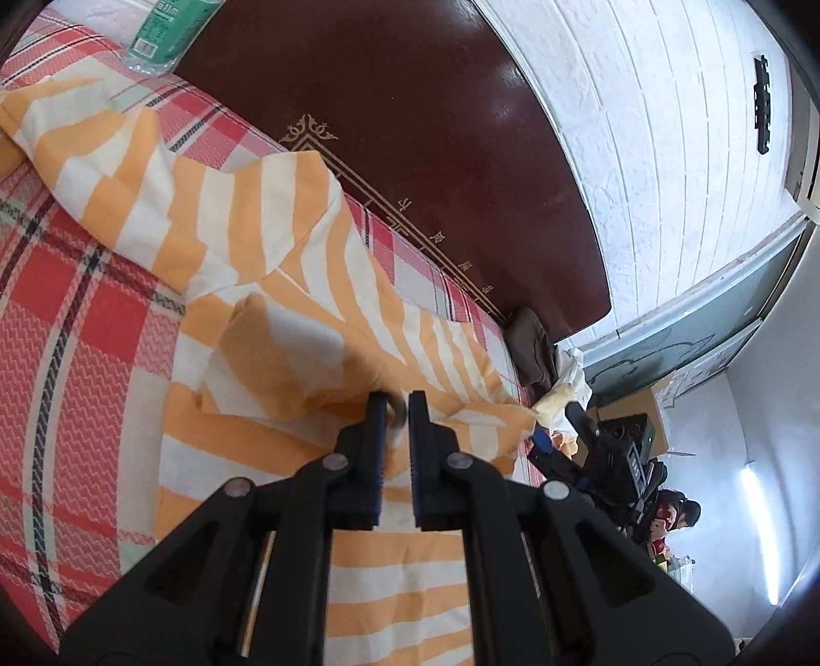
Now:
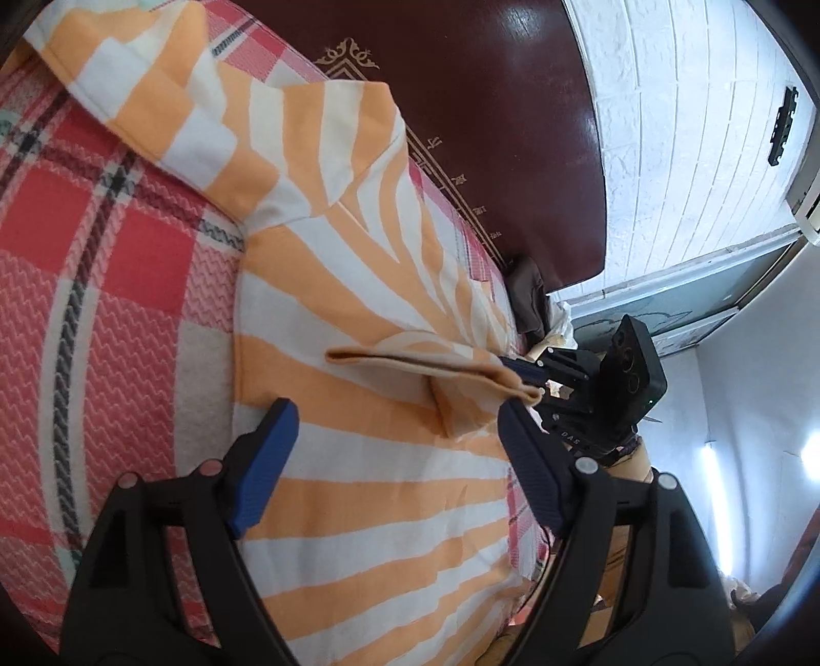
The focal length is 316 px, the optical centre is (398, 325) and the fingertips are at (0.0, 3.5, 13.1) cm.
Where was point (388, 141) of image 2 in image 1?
[325, 204]
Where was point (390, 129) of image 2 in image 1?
[326, 193]
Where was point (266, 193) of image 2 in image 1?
[197, 268]
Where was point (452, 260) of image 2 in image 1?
[417, 313]
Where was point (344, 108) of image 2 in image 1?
[281, 179]
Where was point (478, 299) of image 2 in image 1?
[443, 346]
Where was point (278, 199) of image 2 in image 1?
[206, 272]
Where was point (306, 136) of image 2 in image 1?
[247, 210]
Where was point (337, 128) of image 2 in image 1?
[275, 199]
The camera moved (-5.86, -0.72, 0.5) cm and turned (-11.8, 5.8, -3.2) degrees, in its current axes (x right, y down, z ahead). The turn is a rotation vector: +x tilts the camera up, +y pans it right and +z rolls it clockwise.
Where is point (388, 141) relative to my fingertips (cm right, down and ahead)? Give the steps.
In image 1: (325, 204)
Lens distortion: noticeable, but triangulation still works here
Corrected for the turn = (325, 204) rotated by (11.8, -5.8, 3.2) degrees = (290, 111)
Disparity in x = 290 − 388 = -98 px
Pixels from centre = 290 − 398 = -108 px
Depth = (focal length × move right − pixels from centre × move ahead) / disparity = (316 × (-5.86) − (-108) × 0.5) / (-98) = (-1851.76 − (-54)) / (-98) = -1797.76 / (-98) = 18.3 cm
Right of the camera ≈ -0.7 cm
Down from the camera ≈ -12.1 cm
Offset = (right, down, depth) − fingertips = (-0.7, -12.1, 18.3) − (0.0, 3.5, 13.1) = (-0.7, -15.6, 5.2) cm
If I closed now, would that point be between the fingertips? no
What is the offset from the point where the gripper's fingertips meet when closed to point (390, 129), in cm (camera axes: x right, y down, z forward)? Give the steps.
In image 1: (326, 193)
Lens distortion: noticeable, but triangulation still works here
Corrected for the turn = (326, 193) rotated by (11.8, -5.8, 3.2) degrees = (291, 97)
Disparity in x = 291 − 390 = -99 px
Pixels from centre = 291 − 398 = -107 px
Depth = (focal length × move right − pixels from centre × move ahead) / disparity = (316 × (-5.86) − (-107) × 0.5) / (-99) = (-1851.76 − (-53.5)) / (-99) = -1798.26 / (-99) = 18.2 cm
Right of the camera ≈ -0.6 cm
Down from the camera ≈ -13.0 cm
Offset = (right, down, depth) − fingertips = (-0.6, -13.0, 18.2) − (0.0, 3.5, 13.1) = (-0.6, -16.5, 5.1) cm
If I closed now, would that point be between the fingertips? no
